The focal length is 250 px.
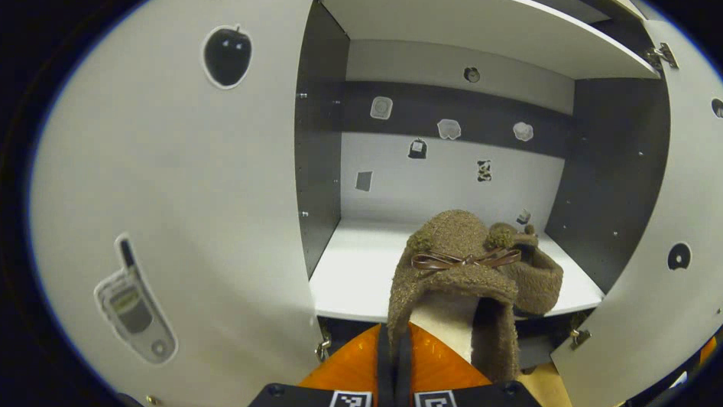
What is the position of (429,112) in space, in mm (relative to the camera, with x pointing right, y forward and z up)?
(129, 436, 206)

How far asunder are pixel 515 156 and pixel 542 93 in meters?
0.18

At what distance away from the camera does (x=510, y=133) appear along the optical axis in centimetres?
42.7

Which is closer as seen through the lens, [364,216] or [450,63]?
[450,63]

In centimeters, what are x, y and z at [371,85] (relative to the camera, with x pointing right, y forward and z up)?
(1.3, 42.8, 26.2)

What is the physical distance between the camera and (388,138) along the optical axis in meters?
0.47

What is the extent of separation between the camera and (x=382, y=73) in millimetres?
416

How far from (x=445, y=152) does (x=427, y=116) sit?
0.09m

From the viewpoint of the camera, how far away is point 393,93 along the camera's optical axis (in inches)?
16.94

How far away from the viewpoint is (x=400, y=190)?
511 mm

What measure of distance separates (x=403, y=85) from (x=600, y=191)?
45.6 cm

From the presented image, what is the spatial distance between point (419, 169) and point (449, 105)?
162 millimetres

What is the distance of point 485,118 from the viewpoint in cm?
42.3

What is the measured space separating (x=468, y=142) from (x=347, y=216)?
1.042ft

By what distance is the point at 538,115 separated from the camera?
15.61 inches

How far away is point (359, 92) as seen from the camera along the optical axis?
437 mm

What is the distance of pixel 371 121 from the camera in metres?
0.46

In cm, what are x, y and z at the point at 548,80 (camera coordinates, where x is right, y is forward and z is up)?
(39.4, 35.3, 32.0)
